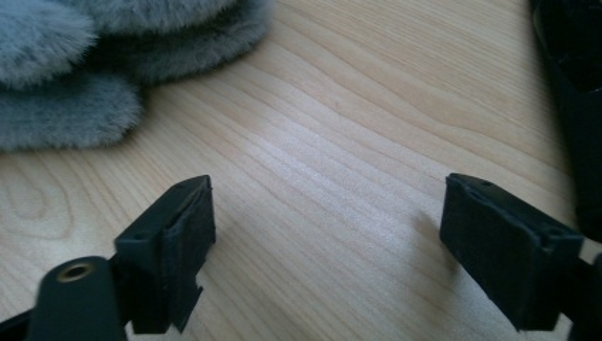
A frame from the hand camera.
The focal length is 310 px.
Prompt: If I'm looking through this camera, how far away is pixel (430,264), in metres? No need to be exact. Return JSON.
Response: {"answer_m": 0.10}

Prompt: What's the z-distance of pixel (540,243) from the camera, in metres? No need to be exact. Return JSON.
Response: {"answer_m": 0.06}

Prompt: How far do you reckon pixel (249,53) is from pixel (267,176), in metres? No need to be exact. Return JSON.
Response: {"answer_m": 0.07}

